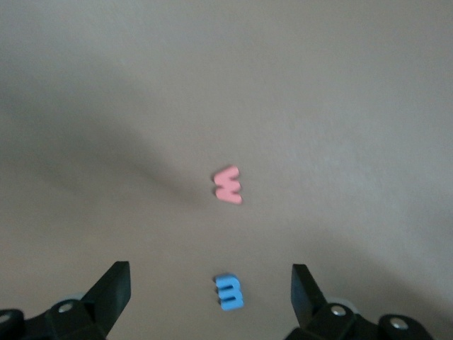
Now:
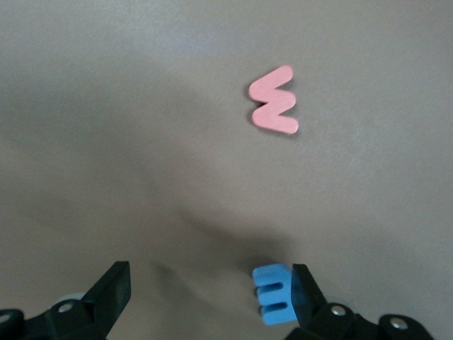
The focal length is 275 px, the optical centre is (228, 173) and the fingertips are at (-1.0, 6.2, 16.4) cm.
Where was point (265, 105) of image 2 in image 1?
[223, 188]
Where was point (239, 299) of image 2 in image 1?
[207, 295]
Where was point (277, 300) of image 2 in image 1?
[230, 295]
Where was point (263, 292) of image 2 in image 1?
[222, 291]
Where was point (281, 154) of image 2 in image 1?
[233, 213]
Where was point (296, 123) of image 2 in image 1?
[241, 197]
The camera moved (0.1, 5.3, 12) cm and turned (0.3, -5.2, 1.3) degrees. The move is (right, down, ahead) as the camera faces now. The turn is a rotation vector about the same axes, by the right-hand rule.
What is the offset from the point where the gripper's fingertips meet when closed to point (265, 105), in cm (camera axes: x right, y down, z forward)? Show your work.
In image 1: (223, 188)
Lens distortion: small
Without the rotation = (223, 188) rotated by (-0.3, 5.2, -1.3) degrees = (248, 189)
Disparity in y = 189 − 105 = 84 px
Pixels from centre = 189 − 173 = 16 px
Depth = (focal length × move down − pixels from centre × move ahead) / disparity = (275 × 5.3 − 16 × 12) / 84 = (1457.5 − 192) / 84 = 1265.5 / 84 = 15.1 cm
Right of the camera = (x − centre x) × depth / focal length = (265 − 228) × 15.1 / 275 = 2.0 cm
Down from the camera = (y − centre y) × depth / focal length = (105 − 173) × 15.1 / 275 = -3.7 cm
Offset = (right, down, depth) − fingertips = (2.0, -3.7, 15.1) − (-1.0, 6.2, 16.4) = (3.0, -9.9, -1.3) cm
Would closing now pinch that exact spot? no
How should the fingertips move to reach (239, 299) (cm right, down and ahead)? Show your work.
In image 1: (207, 295)
Lens distortion: small
Without the rotation = (207, 295) rotated by (-0.3, 5.2, -1.3) degrees = (235, 297)
Disparity in x = 235 − 239 = -4 px, too small to triangulate
Depth ≈ 17.3 cm
Right of the camera = (x − centre x) × depth / focal length = (239 − 228) × 17.3 / 275 = 0.7 cm
Down from the camera = (y − centre y) × depth / focal length = (299 − 173) × 17.3 / 275 = 7.9 cm
Offset = (right, down, depth) − fingertips = (0.7, 7.9, 17.3) − (-1.0, 6.2, 16.4) = (1.7, 1.7, 0.9) cm
Would closing now pinch that exact spot? no
